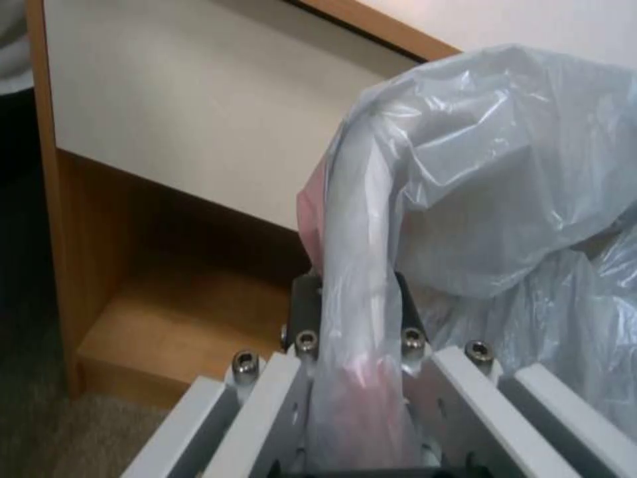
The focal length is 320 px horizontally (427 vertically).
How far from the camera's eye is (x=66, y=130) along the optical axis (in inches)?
11.35

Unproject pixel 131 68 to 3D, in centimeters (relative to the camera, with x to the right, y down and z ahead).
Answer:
(-15.6, -11.0, 26.8)

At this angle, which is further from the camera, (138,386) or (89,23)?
(138,386)

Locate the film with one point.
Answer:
(478,172)

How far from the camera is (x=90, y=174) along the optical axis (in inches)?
14.14

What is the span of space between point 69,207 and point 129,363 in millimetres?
171

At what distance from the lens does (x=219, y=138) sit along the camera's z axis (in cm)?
29.2

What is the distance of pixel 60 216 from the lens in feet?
1.078

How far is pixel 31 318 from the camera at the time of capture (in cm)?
46.9

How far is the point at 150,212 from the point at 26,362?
22.6 cm

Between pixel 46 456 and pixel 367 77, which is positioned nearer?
pixel 367 77

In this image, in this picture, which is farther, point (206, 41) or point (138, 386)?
point (138, 386)

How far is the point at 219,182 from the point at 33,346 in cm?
36.8

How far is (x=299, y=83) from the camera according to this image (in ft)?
0.897

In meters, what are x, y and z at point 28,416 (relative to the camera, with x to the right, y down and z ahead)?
(-0.365, 0.163, 0.405)

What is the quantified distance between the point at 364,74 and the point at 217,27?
0.123m

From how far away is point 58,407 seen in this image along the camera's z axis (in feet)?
1.376

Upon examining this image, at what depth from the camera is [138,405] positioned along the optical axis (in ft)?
1.484
